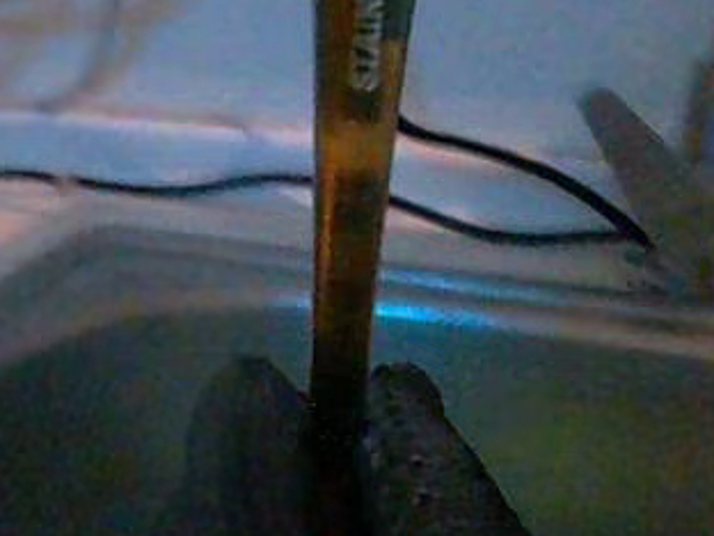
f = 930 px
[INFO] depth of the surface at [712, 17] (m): 0.386
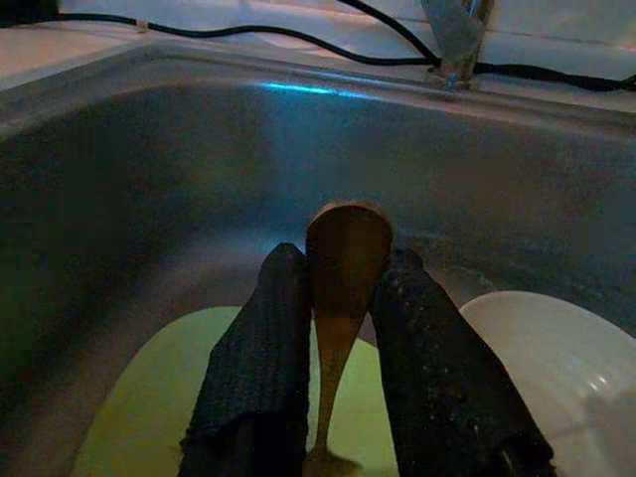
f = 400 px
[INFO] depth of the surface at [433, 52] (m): 0.343
